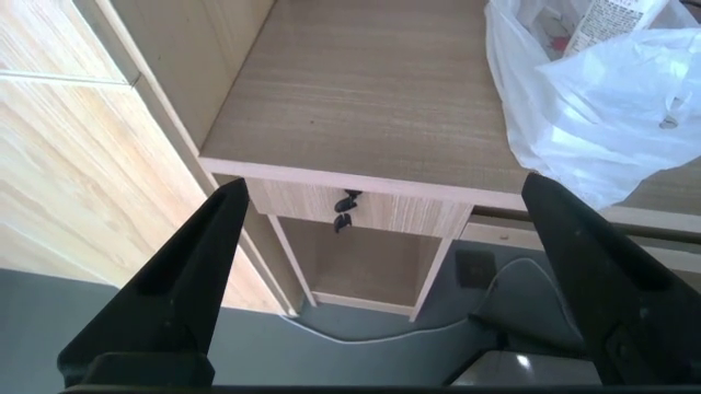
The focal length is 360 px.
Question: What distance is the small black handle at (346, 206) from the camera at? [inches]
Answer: 16.0 in

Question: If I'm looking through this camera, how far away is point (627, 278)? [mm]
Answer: 82 mm

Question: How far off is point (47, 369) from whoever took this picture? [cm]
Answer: 92.8 cm

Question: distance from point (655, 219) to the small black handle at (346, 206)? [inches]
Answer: 12.0 in

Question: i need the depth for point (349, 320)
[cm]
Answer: 95.8 cm

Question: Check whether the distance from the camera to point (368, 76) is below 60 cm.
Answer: Yes

